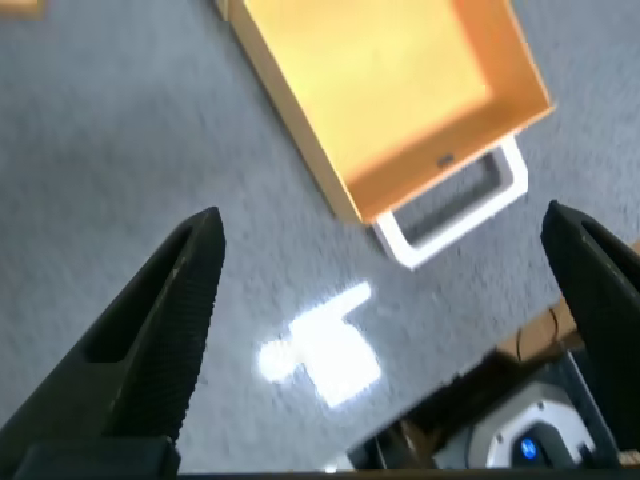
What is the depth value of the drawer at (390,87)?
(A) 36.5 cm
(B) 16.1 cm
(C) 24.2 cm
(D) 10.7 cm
(A)
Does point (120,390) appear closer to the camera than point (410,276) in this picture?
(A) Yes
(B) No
(A)
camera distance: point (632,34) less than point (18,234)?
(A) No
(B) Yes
(A)
